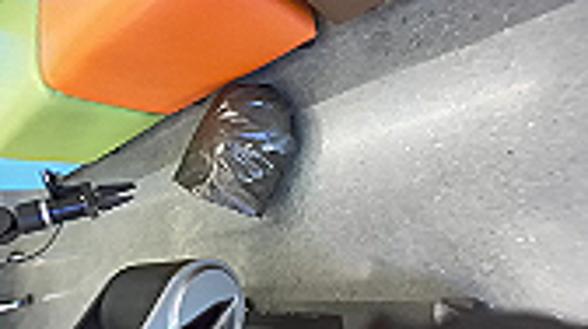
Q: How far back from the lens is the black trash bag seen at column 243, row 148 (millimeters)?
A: ~722 millimeters
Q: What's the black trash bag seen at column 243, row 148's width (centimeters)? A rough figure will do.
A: ~23 centimeters
